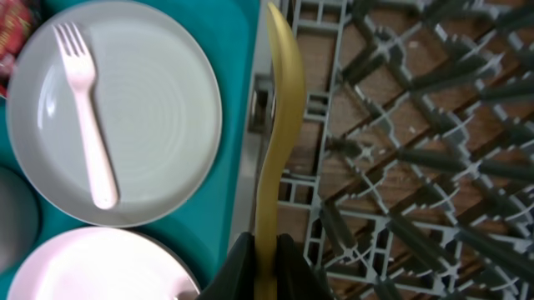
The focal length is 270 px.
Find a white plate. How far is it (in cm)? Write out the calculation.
Pixel: (101, 263)
Edges: (22, 263), (183, 263)
Apparent size = 183 − 22 = 161 px
Real size ≈ 13.8 cm
Depth = focal length × real size ÷ apparent size = 270 × 13.8 ÷ 161 = 23.1 cm
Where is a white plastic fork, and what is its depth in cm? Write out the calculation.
Pixel: (80, 72)
Edges: (68, 23), (110, 207)
Apparent size = √((110 − 68)² + (207 − 23)²) = 189 px
Real size ≈ 16.1 cm
Depth = focal length × real size ÷ apparent size = 270 × 16.1 ÷ 189 = 23.0 cm
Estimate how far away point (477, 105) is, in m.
0.203
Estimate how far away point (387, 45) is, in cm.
20.0
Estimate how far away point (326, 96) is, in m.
0.209
